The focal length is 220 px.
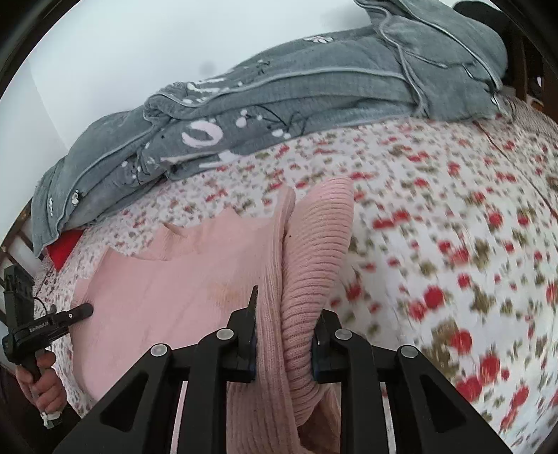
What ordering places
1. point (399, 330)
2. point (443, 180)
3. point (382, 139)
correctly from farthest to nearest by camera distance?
point (382, 139), point (443, 180), point (399, 330)

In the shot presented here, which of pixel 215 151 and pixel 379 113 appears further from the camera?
pixel 215 151

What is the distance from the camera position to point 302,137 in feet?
1.325

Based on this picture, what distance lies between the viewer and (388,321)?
12.7 centimetres

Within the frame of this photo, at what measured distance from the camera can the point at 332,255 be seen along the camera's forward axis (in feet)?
0.345

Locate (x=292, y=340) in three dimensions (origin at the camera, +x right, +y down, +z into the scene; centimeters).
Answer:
(0.6, 4.8, 8.3)

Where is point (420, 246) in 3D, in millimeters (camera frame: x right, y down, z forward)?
(120, 15, 158)

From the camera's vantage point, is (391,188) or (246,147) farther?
(246,147)

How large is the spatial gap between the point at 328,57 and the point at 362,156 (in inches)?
9.10

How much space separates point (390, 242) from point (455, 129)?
324 mm

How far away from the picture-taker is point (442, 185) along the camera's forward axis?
0.204 meters

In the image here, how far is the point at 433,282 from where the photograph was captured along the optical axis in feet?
0.427

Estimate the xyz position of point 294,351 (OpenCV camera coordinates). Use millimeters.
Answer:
(6, 52, 80)

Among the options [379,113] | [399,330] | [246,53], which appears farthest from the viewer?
[246,53]

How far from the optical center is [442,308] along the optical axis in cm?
11.4

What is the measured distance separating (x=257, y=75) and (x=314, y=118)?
166mm

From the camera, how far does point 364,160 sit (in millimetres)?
290

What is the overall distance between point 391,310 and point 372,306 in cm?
1.5

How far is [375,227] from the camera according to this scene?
0.193m

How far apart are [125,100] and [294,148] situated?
0.800 m

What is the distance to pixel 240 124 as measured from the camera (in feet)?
1.342

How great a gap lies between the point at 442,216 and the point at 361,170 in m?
0.133
